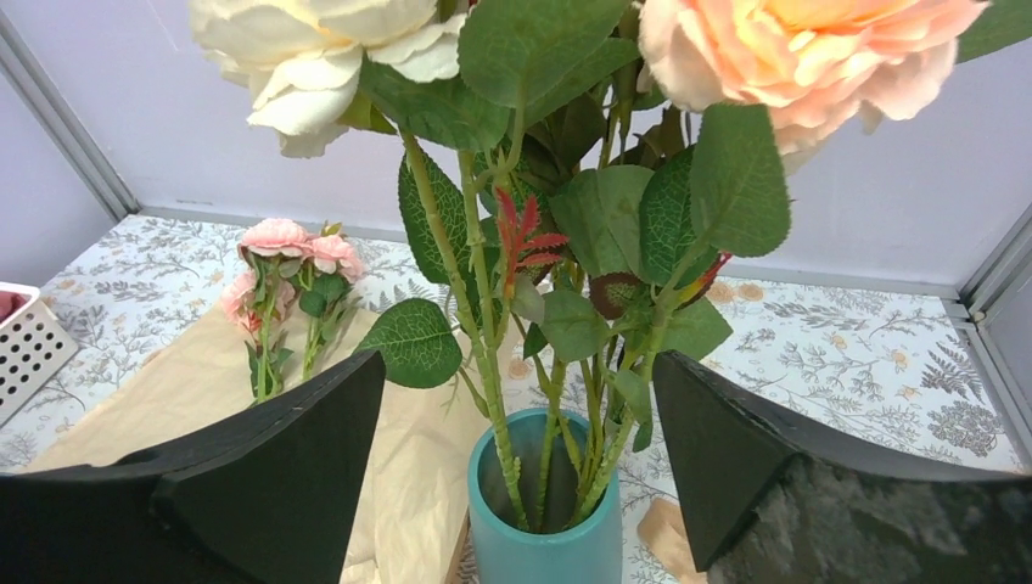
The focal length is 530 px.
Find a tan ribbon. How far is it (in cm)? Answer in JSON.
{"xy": [661, 528], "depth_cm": 42.2}
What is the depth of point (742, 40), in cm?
10.7
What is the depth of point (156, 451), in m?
0.079
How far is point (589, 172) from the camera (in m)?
0.169
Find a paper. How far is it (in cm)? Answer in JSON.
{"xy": [188, 389], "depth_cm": 54.9}
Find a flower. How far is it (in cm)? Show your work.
Location: (833, 60)
Edge pixels: (660, 83), (941, 83)
Apparent size = 941 - 660 = 281 px
Real size ≈ 6.1 cm
Distance from the camera = focal length · real size / apparent size = 530 · 6.1 / 281 = 11.5 cm
